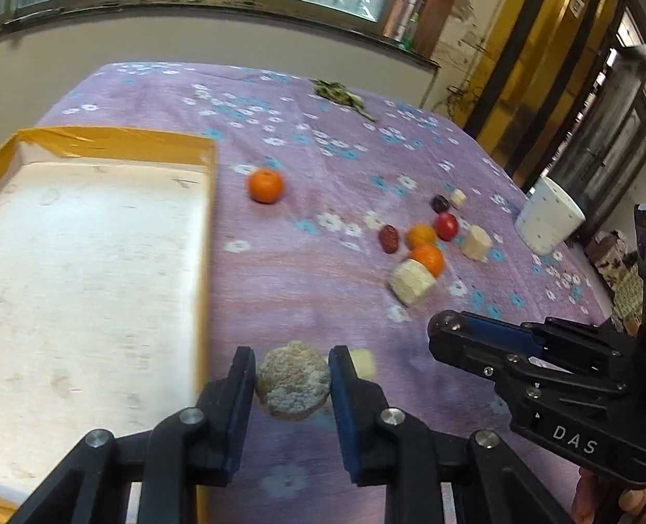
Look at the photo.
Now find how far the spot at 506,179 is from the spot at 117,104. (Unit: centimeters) They're about 75.8 centimeters apart.
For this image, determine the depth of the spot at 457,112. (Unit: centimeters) Close to 146.1 centimeters.
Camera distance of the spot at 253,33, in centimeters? Around 100.1 centimeters.
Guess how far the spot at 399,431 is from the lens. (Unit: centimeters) 7.2 centimeters, roughly.
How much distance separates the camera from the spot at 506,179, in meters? About 0.615 meters.
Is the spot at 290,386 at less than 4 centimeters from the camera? Nope.
